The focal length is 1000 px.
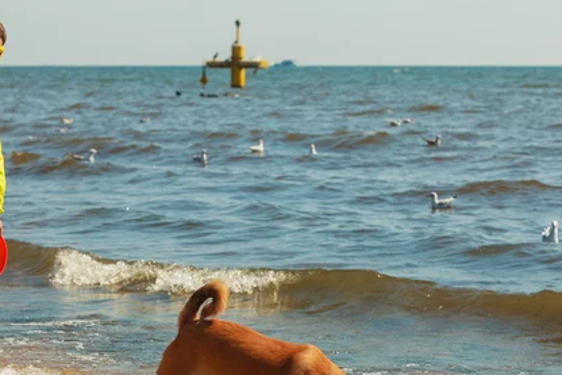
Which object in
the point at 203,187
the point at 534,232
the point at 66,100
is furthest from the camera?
the point at 66,100

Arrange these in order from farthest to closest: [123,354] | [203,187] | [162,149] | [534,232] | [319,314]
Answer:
1. [162,149]
2. [203,187]
3. [534,232]
4. [319,314]
5. [123,354]

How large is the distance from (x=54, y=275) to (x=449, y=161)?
14.3 metres

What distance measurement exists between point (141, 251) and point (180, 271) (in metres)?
1.73

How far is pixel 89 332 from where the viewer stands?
835 cm

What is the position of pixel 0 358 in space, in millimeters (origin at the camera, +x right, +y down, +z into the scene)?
(-2100, 1275, 7394)

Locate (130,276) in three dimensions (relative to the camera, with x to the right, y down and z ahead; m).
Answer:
(-1.64, 0.97, 10.82)

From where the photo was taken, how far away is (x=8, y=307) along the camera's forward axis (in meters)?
9.30

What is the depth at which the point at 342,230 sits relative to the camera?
14.0 meters

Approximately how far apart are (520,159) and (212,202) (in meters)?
9.24

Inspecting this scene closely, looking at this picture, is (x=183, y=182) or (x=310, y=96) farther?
(x=310, y=96)

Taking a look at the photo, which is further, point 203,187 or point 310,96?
point 310,96

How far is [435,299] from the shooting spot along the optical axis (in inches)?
395

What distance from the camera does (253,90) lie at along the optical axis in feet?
238

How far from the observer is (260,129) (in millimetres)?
33071

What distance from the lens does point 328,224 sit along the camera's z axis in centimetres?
1450

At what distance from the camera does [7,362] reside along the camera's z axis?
7272mm

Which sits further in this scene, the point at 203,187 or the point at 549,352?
the point at 203,187

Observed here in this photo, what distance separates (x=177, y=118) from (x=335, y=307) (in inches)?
1205

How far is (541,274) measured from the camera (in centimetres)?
1142

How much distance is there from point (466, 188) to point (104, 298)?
33.2 ft

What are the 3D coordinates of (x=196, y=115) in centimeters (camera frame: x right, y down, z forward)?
(-354, -300, 4178)

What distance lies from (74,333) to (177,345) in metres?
3.46
